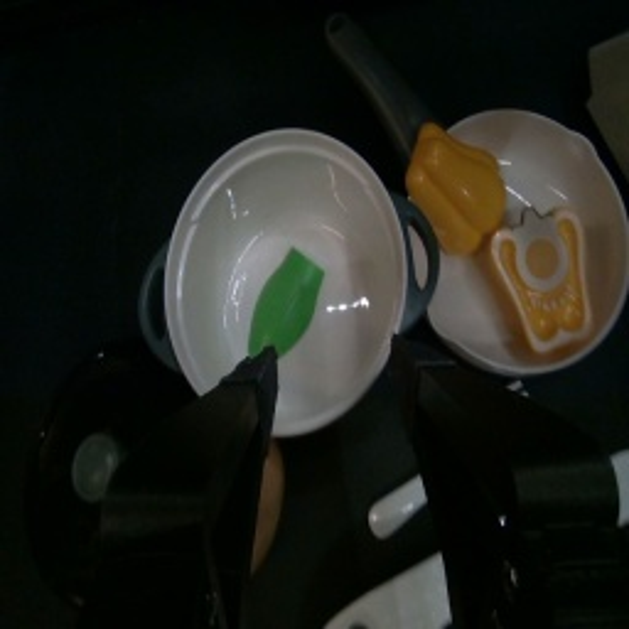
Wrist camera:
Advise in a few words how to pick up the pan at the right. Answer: Grasp it by its long handle
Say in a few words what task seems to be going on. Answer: Sorting toy food into cookware
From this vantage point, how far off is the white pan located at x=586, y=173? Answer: Approx. 27.4cm
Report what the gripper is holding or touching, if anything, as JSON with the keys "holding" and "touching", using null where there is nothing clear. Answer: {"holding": null, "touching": null}
